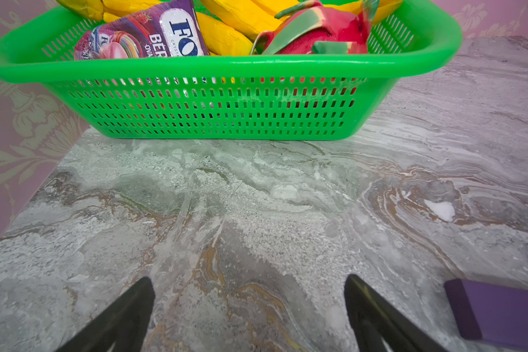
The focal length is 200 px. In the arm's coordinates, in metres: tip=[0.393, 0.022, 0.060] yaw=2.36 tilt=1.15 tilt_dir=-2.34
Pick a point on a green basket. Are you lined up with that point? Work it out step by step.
Green basket: pixel (277, 97)
Going straight down, the gripper lands at: (251, 301)
Offset right in the image ≈ 0.025 m
Offset up in the image ≈ 0.123 m
Image right, in the arm's axes = (cos(yaw), sin(yaw)) = (cos(2.36), sin(2.36)) = (-0.710, 0.704)
Image up, in the arm's axes = (-sin(yaw), cos(yaw)) = (-0.704, -0.710)
Move = offset right × image right + offset up × image up = 0.025 × (-0.710, 0.704) + 0.123 × (-0.704, -0.710) = (-0.104, -0.070) m
Goal = tip + move = (0.393, 0.022) + (-0.104, -0.070) = (0.289, -0.048) m
Distance to move = √((-0.104)² + (-0.070)²) = 0.125 m
Lined up (within 0.02 m)? 0.125 ≥ 0.02, so no
